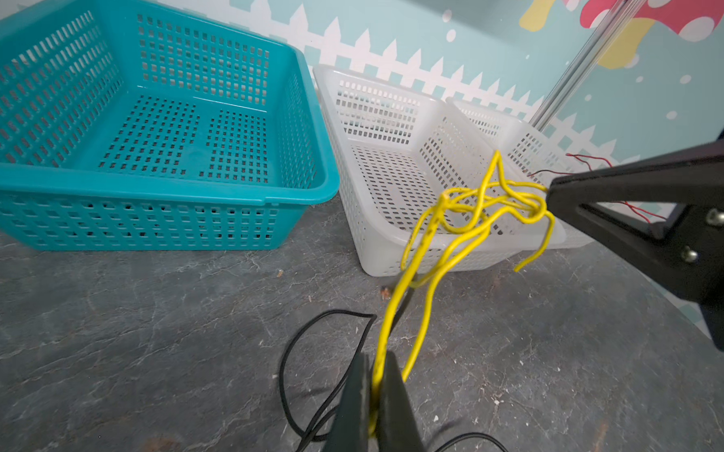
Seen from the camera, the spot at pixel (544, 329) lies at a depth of 13.7 inches.
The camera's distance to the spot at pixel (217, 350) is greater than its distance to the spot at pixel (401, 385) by 5.6 inches.
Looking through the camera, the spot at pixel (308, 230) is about 12.9 inches away.
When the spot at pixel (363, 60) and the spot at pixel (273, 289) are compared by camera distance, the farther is the spot at pixel (363, 60).
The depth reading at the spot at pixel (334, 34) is 18.8 inches.
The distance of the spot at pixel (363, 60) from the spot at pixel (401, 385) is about 22.2 inches.
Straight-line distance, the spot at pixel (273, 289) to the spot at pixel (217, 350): 2.5 inches.
